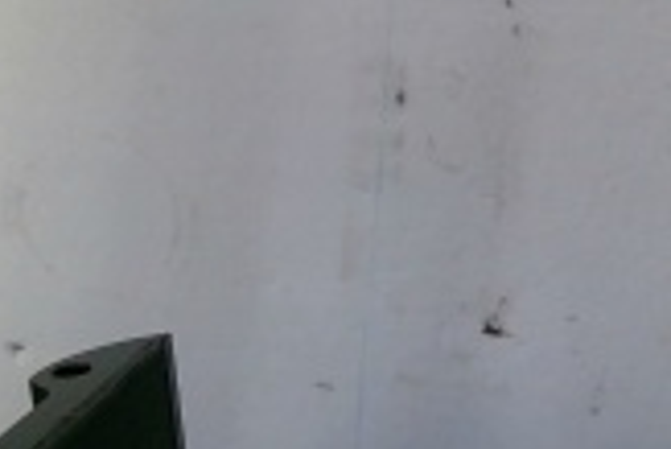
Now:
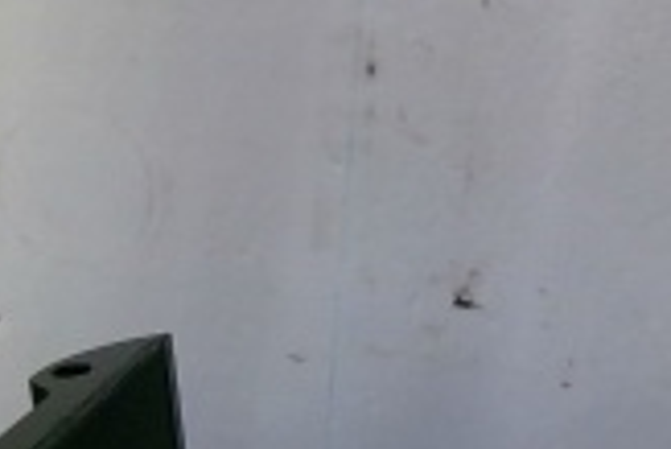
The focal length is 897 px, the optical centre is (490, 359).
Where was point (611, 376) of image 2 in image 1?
[640, 402]
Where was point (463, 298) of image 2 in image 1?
[492, 326]
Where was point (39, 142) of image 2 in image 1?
[63, 171]
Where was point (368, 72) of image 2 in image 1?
[397, 101]
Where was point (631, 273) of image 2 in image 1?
[661, 300]
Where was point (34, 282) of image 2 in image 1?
[59, 311]
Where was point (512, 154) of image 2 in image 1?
[543, 182]
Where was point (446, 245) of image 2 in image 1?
[476, 273]
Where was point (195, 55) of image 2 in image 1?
[222, 84]
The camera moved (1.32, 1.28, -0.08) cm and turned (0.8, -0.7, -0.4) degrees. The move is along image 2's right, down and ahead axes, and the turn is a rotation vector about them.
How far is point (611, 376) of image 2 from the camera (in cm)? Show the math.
Same point in image 1: (640, 402)
Lens distortion: small
Corrected for the turn = (640, 402) rotated by (-0.8, 0.7, 0.4) degrees = (651, 416)
Shift in x = 651 - 611 = 40 px
Pixels from centre = 651 - 490 = 161 px
Depth = (focal length * move right - pixels from centre * move ahead) / shift = (897 * 1.32 - 161 * (-0.08)) / 40 = (1184.04 - (-12.88)) / 40 = 1196.92 / 40 = 29.9 cm
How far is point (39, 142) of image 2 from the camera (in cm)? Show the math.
Same point in image 1: (63, 171)
Lens distortion: small
Corrected for the turn = (63, 171) rotated by (-0.8, 0.7, 0.4) degrees = (79, 182)
Shift in x = 79 - 39 = 40 px
Pixels from centre = 79 - 490 = -411 px
Depth = (focal length * move right - pixels from centre * move ahead) / shift = (897 * 1.32 - (-411) * (-0.08)) / 40 = (1184.04 - 32.88) / 40 = 1151.16 / 40 = 28.8 cm
